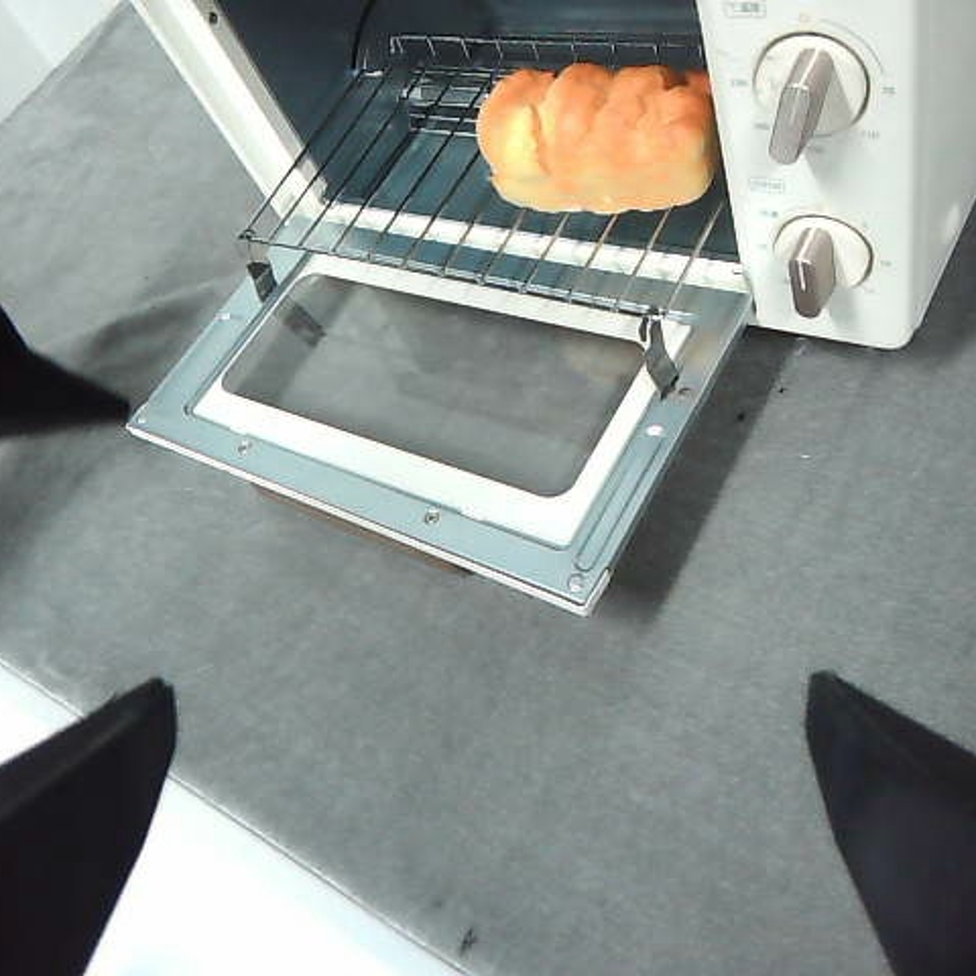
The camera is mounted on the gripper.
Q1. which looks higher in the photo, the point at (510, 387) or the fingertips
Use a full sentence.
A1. The point at (510, 387) is higher in the photo.

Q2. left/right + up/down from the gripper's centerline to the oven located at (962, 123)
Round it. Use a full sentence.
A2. To line the gripper up with the oven located at (962, 123), it should move 17 centimeters to the right and 7 centimeters up.

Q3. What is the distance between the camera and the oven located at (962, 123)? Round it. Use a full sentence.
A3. From the viewpoint of this photo, the oven located at (962, 123) is 33 centimeters away.

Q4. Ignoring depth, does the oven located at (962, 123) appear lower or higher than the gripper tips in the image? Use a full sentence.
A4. The oven located at (962, 123) is higher in the image.

